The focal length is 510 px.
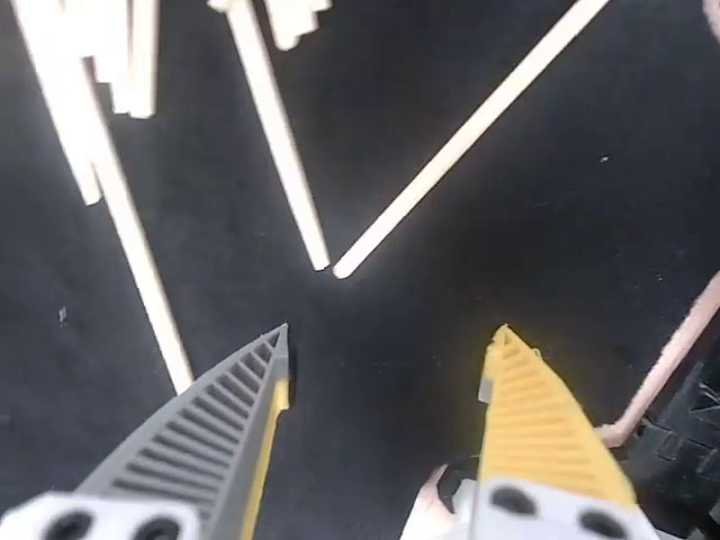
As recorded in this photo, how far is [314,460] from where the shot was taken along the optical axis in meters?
0.19

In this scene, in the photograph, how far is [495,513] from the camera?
2.84 inches

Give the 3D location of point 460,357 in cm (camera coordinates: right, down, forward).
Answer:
(3.8, 3.2, 17.3)

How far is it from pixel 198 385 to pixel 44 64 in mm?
125

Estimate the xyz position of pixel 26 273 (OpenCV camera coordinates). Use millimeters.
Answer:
(-112, 4, 180)

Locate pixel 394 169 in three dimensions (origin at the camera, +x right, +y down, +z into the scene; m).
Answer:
(0.015, -0.030, 0.162)

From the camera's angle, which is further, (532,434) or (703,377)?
(703,377)

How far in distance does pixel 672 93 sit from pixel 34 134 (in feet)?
0.65

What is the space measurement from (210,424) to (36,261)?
0.397ft

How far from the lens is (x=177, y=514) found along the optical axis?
0.07 m

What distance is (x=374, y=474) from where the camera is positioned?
0.19 metres

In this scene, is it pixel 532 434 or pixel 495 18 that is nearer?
pixel 532 434

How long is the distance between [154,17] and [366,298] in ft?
0.36

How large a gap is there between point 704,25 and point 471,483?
0.16 m

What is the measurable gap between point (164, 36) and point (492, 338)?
14.2 cm

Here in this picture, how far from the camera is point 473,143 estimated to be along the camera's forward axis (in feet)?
0.52

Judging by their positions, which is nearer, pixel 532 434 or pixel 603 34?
pixel 532 434

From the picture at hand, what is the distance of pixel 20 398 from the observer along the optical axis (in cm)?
19.2

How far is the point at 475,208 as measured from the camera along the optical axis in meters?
0.16

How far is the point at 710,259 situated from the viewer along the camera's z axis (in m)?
0.16

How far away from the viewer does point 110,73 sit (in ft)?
0.53
